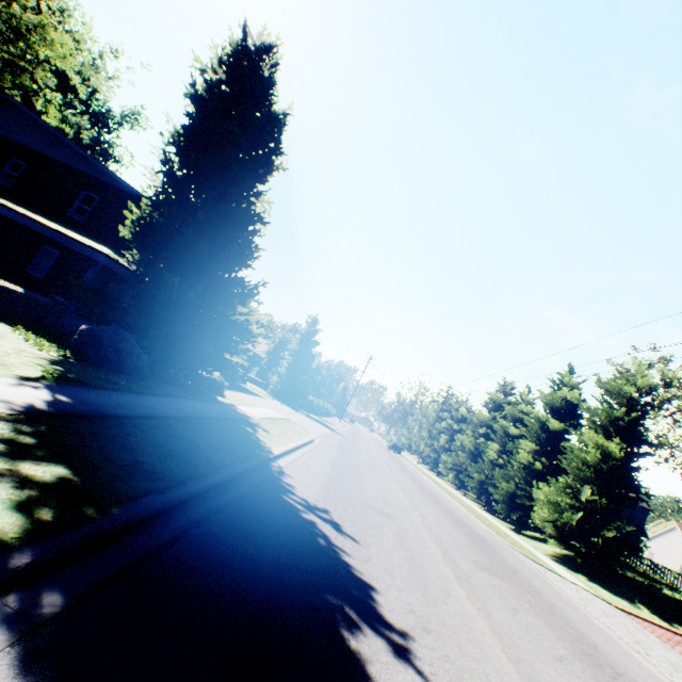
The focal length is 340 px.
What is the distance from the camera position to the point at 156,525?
338 cm

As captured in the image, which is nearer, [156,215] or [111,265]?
[111,265]

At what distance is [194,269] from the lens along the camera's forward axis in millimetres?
12836

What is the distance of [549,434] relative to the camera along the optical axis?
2245 cm

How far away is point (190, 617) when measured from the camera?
2477 millimetres

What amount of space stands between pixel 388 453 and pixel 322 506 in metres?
34.2

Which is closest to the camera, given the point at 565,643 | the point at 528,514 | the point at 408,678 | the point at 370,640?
the point at 408,678

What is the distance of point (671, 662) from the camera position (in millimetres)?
7898

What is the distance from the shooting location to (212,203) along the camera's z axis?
11852 mm

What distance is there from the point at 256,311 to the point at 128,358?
7.00m

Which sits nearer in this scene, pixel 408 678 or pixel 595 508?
pixel 408 678

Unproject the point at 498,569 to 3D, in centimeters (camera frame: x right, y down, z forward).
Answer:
(404, 587, 876)

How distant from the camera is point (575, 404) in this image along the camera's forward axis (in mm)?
22859

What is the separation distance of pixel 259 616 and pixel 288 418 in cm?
1719

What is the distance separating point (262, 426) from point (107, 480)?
28.3ft

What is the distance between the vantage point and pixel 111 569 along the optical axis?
2.56 meters

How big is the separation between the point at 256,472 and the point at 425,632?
397 centimetres

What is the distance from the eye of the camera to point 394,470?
21.9 metres

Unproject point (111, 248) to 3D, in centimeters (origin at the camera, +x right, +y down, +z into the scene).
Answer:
(-1053, -423, 1564)

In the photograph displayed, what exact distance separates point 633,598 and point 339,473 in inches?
549

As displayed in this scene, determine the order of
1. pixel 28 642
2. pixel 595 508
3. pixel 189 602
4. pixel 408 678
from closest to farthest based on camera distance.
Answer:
pixel 28 642 → pixel 189 602 → pixel 408 678 → pixel 595 508

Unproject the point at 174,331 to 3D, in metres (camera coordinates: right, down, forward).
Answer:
(-5.88, -0.32, 12.02)

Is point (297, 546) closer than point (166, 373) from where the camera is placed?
Yes
